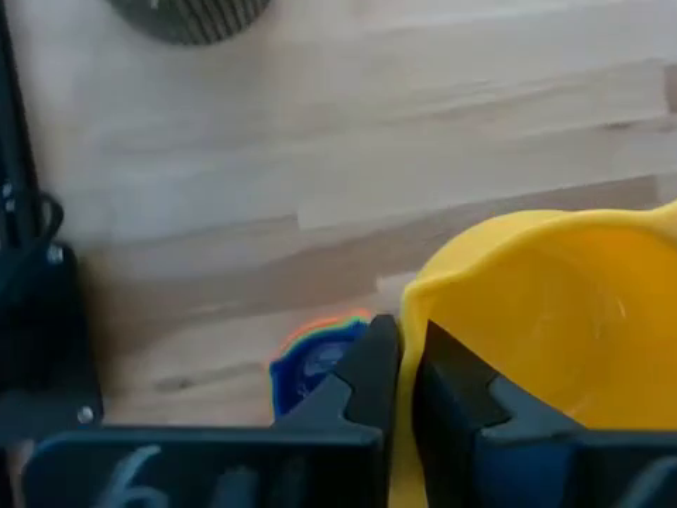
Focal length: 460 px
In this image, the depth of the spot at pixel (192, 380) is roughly 33.1 centimeters.
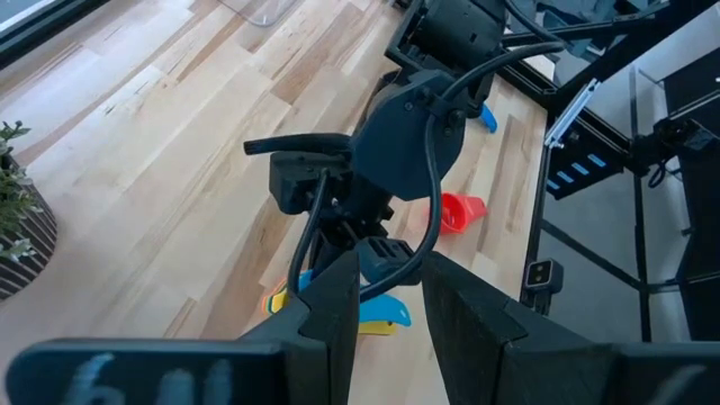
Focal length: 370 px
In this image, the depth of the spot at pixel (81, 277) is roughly 35.7 centimeters.
